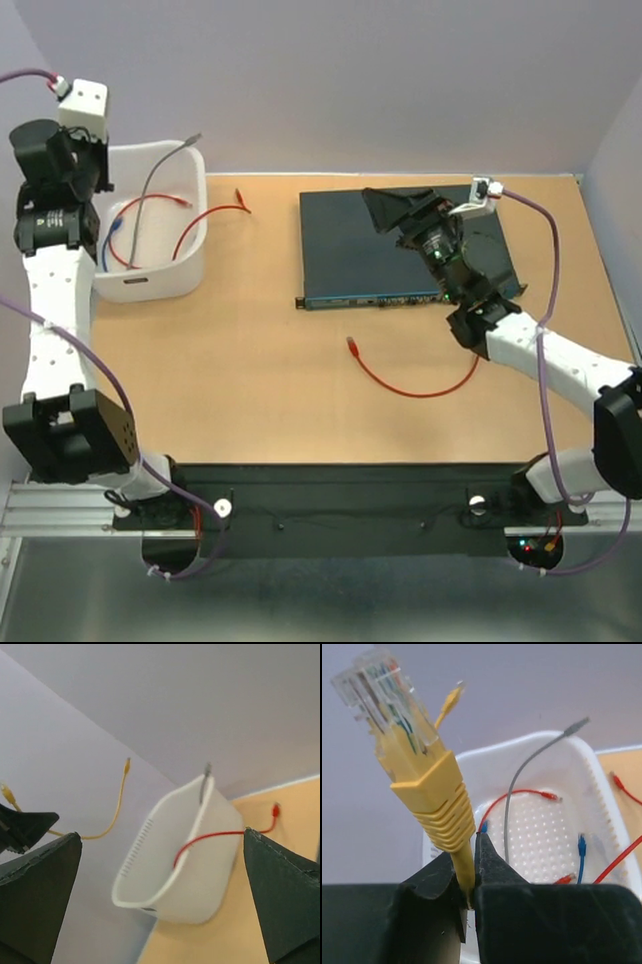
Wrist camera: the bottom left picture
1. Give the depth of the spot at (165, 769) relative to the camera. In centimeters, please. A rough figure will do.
It's 83 centimeters away.
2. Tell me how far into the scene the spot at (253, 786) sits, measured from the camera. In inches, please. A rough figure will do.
It's 28 inches away.
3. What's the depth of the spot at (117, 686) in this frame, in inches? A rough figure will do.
I'd estimate 25 inches.
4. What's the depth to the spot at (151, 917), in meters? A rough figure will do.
Close to 0.79 meters.
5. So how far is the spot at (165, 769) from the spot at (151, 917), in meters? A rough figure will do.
I get 0.43 meters.
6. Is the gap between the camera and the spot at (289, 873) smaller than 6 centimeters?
no
